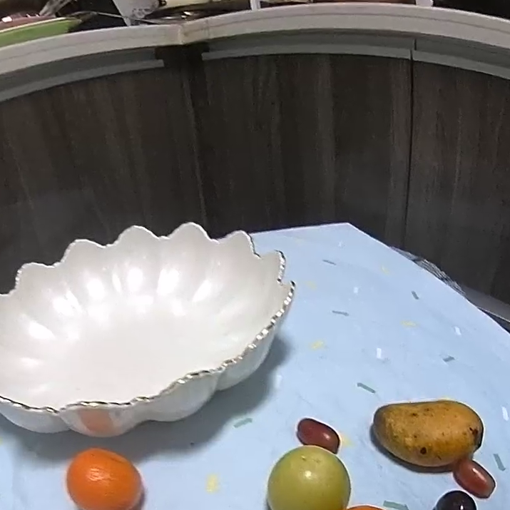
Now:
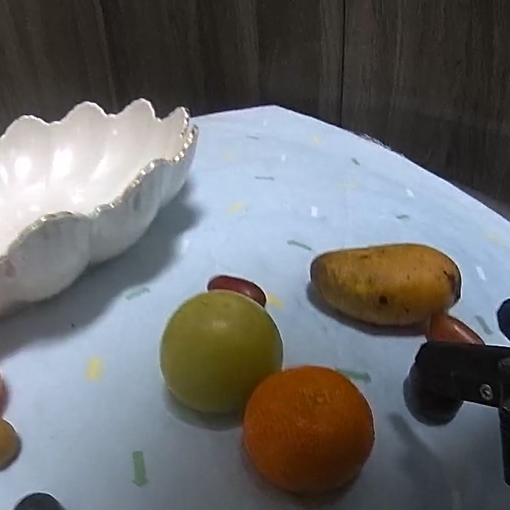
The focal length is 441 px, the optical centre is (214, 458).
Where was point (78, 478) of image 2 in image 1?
out of view
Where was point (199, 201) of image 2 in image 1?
[289, 334]
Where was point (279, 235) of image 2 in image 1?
[351, 376]
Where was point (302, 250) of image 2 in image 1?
[368, 393]
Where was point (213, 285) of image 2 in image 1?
[303, 429]
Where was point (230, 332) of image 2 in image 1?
[318, 481]
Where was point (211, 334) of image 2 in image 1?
[305, 481]
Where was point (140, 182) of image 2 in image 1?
[256, 345]
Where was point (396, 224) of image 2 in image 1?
[444, 367]
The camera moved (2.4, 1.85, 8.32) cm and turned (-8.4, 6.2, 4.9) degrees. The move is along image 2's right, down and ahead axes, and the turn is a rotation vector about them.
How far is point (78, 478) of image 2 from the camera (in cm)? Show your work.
Same point in image 1: out of view, so can't triangulate
Estimated depth ≈ 16.7 cm
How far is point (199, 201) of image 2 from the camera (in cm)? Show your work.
Same point in image 1: (289, 334)
Lens distortion: too large to triangulate
Estimated depth ≈ 28.1 cm
